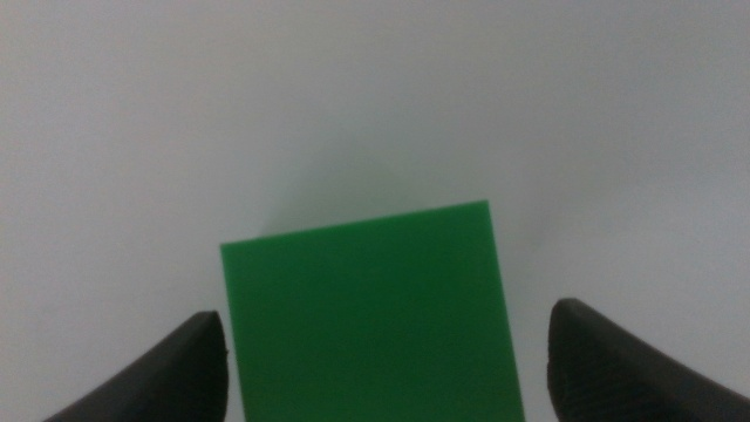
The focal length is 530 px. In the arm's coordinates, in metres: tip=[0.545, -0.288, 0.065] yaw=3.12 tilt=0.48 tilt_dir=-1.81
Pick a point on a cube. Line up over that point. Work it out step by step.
Cube: at (369, 317)
Going straight down, the gripper lands at: (397, 341)
Gap right in the image ≈ -0.007 m
Gap up in the image ≈ 0.007 m
Image right, in the arm's axes = (cos(yaw), sin(yaw)) = (cos(3.12), sin(3.12)) = (-1.000, 0.022)
Image up, in the arm's axes = (-sin(yaw), cos(yaw)) = (-0.022, -1.000)
Move = gap right × image right + gap up × image up = -0.007 × (-1.000, 0.022) + 0.007 × (-0.022, -1.000) = (0.007, -0.007) m
Target = tip + move = (0.545, -0.288) + (0.007, -0.007) = (0.552, -0.295) m
Distance to move = √(0.007² + (-0.007)²) = 0.010 m
Already lined up (within 0.02 m)? 0.010 < 0.02, so yes
